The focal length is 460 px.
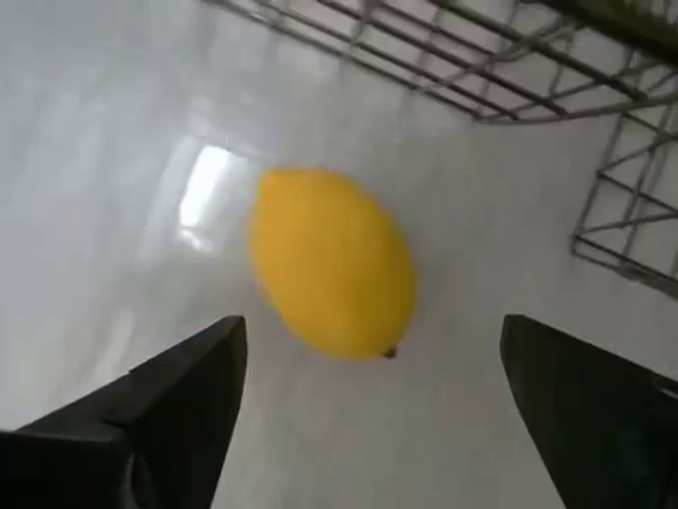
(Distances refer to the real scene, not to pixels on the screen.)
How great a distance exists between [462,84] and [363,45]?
4.4cm

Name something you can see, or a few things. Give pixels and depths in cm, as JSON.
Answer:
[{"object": "lemon", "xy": [331, 265], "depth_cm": 14.8}]

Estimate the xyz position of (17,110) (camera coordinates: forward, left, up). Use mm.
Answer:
(164, 117, 52)

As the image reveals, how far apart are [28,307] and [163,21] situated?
0.118m

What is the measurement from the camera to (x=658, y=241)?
0.207 metres

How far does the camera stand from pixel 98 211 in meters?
0.169

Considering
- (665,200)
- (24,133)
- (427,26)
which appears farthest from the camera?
(665,200)

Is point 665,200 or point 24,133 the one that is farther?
point 665,200

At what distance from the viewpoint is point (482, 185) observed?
0.192m

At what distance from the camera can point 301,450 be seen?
0.608ft

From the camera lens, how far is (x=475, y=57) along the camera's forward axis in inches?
7.46

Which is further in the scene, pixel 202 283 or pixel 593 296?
pixel 593 296

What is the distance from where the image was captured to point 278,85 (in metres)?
0.178

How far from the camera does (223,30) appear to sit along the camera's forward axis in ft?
0.571

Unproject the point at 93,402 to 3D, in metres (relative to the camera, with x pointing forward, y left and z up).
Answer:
(0.065, 0.036, -0.021)

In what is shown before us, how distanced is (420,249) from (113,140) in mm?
126

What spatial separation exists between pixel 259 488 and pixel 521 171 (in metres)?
0.171

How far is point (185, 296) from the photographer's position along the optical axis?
175mm
